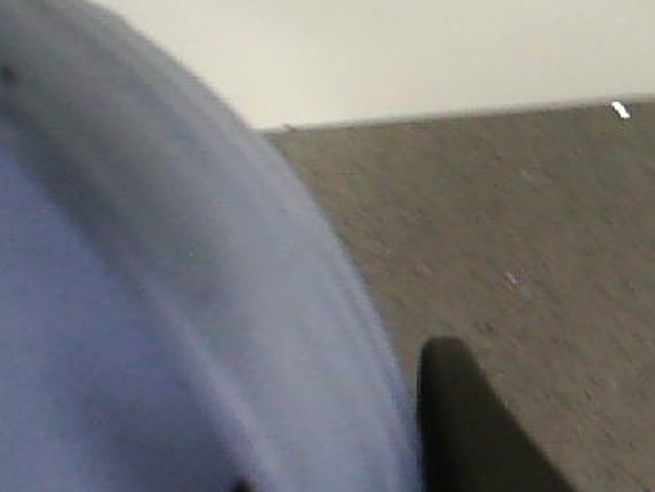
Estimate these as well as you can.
the surface at (315, 145) distance from lens	52.7 cm
greater camera distance (the surface at (590, 343), the surface at (625, 25))	the surface at (625, 25)
viewer distance to the surface at (471, 408)	9.6 cm
